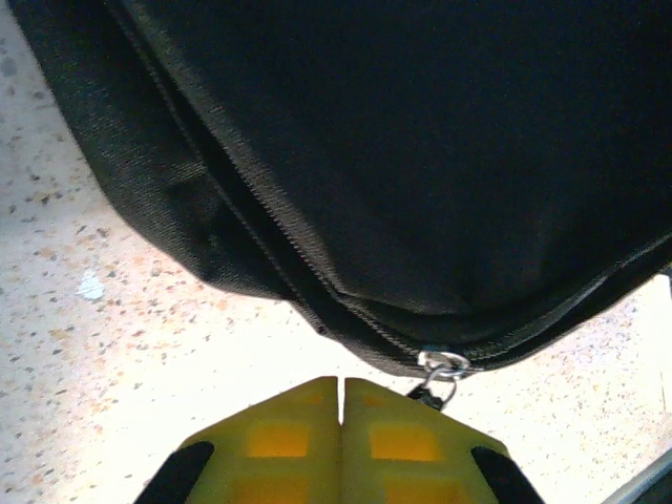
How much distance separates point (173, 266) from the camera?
5.90 inches

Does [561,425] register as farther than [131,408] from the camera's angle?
Yes

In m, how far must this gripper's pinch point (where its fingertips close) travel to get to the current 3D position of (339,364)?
0.097

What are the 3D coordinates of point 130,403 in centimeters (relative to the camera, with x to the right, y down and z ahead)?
(-7.7, 5.7, 15.3)

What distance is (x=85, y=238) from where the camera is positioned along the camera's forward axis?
13.6 cm

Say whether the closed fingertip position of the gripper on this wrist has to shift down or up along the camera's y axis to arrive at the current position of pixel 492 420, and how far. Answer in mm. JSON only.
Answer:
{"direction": "down", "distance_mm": 67}

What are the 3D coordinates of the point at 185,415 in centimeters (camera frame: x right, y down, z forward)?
(-6.0, 6.5, 16.2)

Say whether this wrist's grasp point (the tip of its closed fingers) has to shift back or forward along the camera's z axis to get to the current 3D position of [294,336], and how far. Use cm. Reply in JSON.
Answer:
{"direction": "forward", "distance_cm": 8.3}

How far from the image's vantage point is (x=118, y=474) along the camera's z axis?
0.510ft

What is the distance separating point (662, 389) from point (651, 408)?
0.018 metres

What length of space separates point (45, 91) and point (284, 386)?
0.454 ft

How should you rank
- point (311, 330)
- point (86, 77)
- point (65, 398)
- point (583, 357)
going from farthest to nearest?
point (583, 357)
point (311, 330)
point (65, 398)
point (86, 77)

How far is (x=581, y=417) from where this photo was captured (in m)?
0.282

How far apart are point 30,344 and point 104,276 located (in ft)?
0.105

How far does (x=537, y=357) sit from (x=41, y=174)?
0.866ft

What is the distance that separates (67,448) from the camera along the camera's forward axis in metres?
0.146

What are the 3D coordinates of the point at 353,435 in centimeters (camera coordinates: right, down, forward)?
(0.3, 3.0, 6.6)

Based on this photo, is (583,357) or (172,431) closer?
(172,431)

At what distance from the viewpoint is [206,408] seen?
16.5 centimetres

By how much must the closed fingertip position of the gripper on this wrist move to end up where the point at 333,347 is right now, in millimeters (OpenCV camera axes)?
(-2, 9, 92)

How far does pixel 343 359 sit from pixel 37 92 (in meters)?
0.152

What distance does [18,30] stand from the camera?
120 millimetres

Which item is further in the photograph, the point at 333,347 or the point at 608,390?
the point at 608,390

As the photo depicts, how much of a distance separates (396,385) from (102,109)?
17.1 centimetres

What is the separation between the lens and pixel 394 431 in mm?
71

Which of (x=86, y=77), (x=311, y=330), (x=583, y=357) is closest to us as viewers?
(x=86, y=77)

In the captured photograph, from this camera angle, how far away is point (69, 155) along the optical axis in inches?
5.12
